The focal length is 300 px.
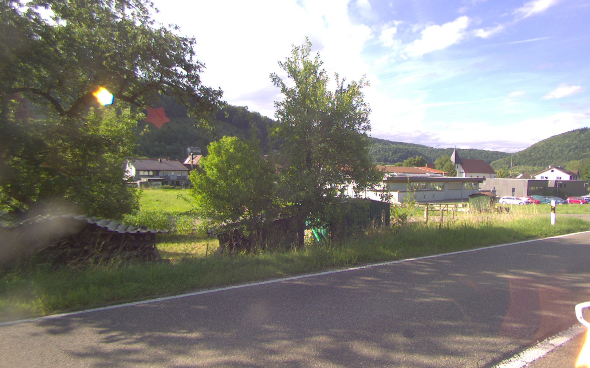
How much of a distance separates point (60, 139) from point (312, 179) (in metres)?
5.78

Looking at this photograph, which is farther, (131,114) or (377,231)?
(131,114)

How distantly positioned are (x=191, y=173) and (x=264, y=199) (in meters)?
30.9

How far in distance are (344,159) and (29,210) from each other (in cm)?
874

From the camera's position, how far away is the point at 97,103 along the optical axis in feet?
34.8

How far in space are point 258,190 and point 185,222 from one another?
9189 mm

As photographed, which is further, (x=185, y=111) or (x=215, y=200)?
(x=185, y=111)

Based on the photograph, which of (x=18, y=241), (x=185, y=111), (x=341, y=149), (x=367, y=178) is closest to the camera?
(x=18, y=241)

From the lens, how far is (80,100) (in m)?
8.09

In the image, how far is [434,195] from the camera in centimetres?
6466

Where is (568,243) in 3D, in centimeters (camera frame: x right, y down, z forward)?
(741, 151, 826)

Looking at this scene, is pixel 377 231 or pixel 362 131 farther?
pixel 362 131

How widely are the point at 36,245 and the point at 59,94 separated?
4044 mm

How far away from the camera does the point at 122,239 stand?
665 cm

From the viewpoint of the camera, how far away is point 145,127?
11.0 metres

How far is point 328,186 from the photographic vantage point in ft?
27.7

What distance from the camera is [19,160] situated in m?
6.16

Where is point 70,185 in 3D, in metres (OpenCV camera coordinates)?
(-4.14, -0.02, 5.52)

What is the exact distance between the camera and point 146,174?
255 feet

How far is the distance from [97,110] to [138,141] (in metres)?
1.53

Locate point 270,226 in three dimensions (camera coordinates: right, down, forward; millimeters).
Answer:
(-709, 1028, 7973)

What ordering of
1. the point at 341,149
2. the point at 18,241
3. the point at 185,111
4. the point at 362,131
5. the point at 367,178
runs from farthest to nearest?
the point at 185,111
the point at 362,131
the point at 341,149
the point at 367,178
the point at 18,241

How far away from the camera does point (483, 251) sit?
23.0ft
